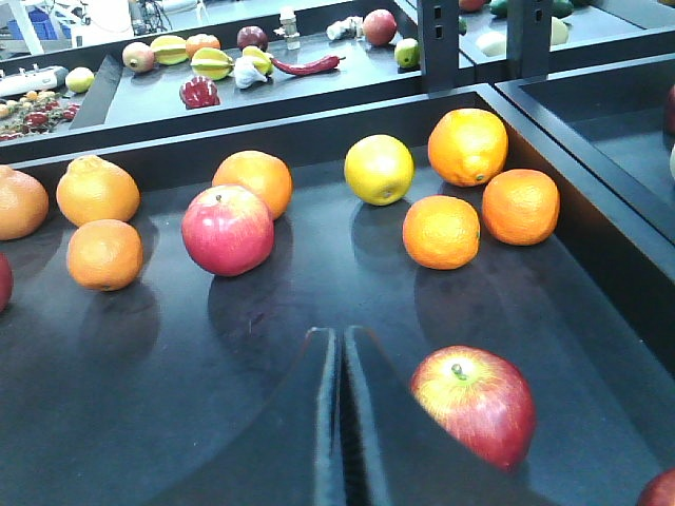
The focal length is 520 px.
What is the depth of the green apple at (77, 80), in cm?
125.5
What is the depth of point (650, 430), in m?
0.352
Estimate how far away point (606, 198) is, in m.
0.469
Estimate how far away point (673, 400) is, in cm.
36.9
